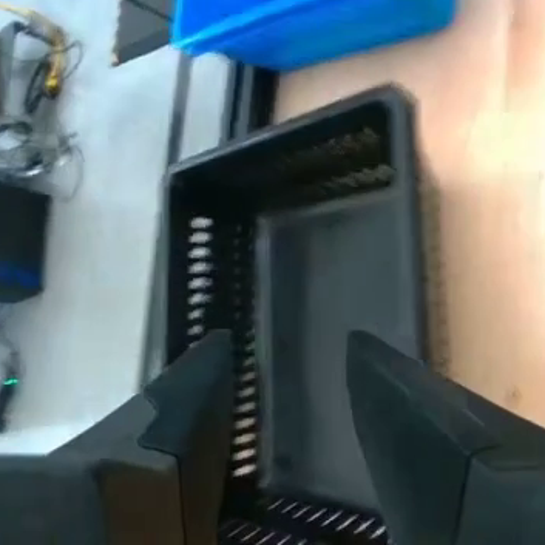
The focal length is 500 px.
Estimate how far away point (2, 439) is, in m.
2.30
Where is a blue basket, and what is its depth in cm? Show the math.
Pixel: (278, 28)
Edges: (173, 30), (436, 30)
Size in the image = 436 − 173 = 263 px
True size ≈ 11.1 cm
Distance from the camera = focal length × true size / size in the image = 500 × 11.1 / 263 = 21.1 cm
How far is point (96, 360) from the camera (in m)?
1.83
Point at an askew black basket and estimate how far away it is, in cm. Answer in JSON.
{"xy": [295, 269], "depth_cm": 23.4}
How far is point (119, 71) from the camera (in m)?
2.01
